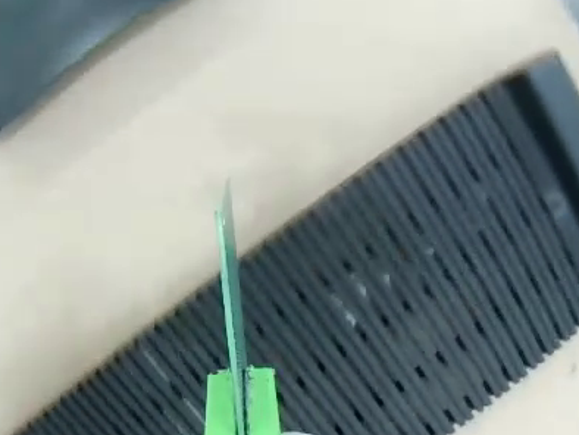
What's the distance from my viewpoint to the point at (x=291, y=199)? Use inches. 12.6
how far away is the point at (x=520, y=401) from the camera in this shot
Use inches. 13.9
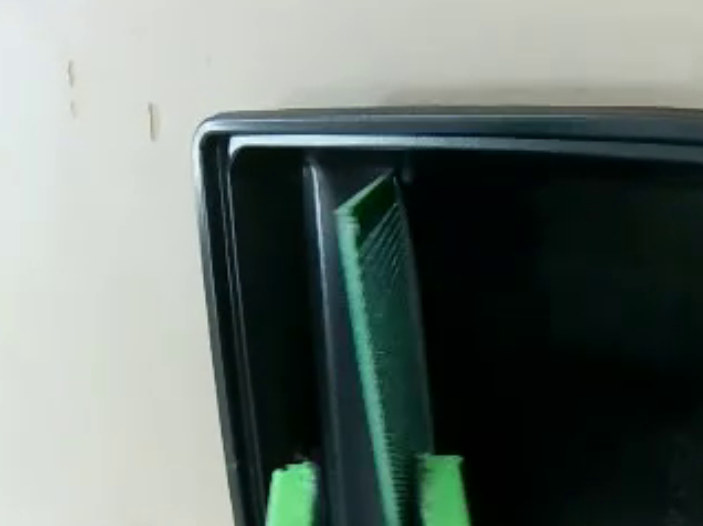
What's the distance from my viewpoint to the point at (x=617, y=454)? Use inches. 6.6
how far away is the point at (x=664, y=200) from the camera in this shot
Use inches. 5.8
